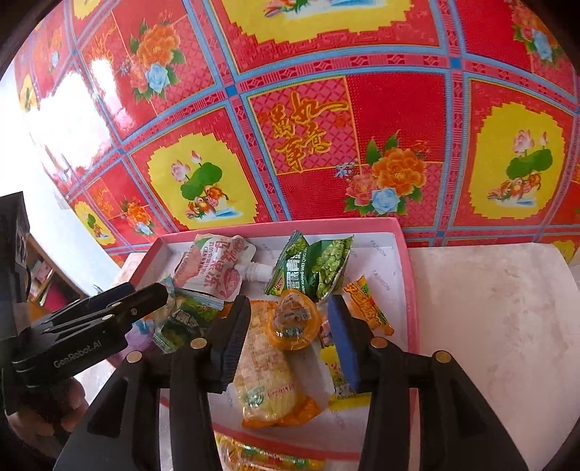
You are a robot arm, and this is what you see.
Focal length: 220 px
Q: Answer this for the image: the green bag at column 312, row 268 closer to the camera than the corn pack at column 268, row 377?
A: Nope
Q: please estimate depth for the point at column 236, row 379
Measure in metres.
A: Maybe 0.122 m.
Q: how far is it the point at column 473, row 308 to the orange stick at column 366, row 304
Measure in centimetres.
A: roughly 9.3 cm
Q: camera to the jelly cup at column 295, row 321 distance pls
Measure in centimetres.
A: Depth: 13.8 cm.
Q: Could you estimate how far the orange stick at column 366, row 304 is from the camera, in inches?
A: Depth: 5.3 in.
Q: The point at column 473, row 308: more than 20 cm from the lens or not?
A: Nope
